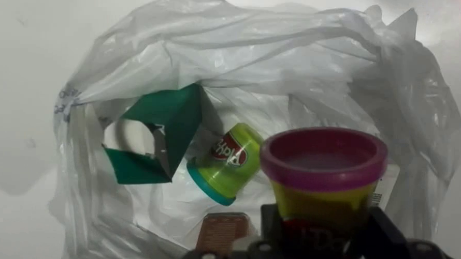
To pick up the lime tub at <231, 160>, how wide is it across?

about 40mm

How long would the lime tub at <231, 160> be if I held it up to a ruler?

about 64mm

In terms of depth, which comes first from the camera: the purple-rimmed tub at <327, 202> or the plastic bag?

the purple-rimmed tub

